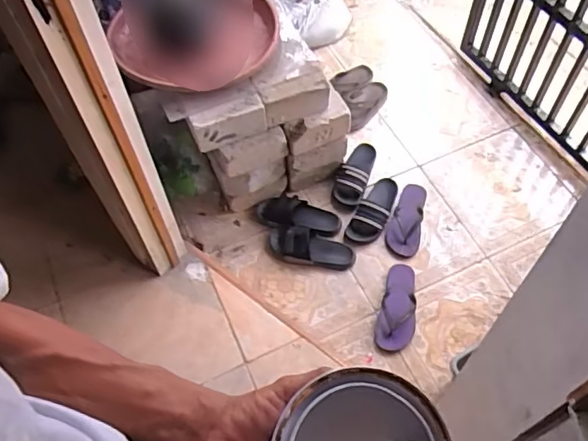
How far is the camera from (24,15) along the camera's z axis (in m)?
0.894

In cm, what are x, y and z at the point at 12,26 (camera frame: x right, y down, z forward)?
(-45.8, -31.7, 93.4)

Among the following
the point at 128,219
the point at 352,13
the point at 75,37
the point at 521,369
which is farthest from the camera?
the point at 352,13

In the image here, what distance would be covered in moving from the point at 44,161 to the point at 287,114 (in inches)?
36.89

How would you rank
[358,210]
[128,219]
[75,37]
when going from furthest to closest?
[358,210], [128,219], [75,37]

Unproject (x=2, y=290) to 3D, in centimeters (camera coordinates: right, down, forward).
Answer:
(-21.3, 5.1, 42.0)

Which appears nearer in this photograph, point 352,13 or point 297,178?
point 297,178

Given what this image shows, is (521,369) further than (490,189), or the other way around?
(490,189)

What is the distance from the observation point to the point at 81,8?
3.037 feet

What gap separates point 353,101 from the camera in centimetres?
199.9

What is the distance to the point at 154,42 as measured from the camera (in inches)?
76.71

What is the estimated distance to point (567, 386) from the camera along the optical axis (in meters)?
0.384

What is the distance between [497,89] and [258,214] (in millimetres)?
989

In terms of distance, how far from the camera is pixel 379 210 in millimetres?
1718

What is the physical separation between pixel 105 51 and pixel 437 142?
1228 mm

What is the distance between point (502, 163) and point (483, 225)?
275 mm

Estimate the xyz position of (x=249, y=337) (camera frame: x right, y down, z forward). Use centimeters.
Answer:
(-11.9, 31.2, 148.7)

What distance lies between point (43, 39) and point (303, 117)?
0.773m

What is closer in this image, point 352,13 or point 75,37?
point 75,37

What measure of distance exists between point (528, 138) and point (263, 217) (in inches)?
37.82

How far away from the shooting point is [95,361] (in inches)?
17.19

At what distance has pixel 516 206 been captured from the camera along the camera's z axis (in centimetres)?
180.3

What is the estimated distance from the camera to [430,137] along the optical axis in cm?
191.7
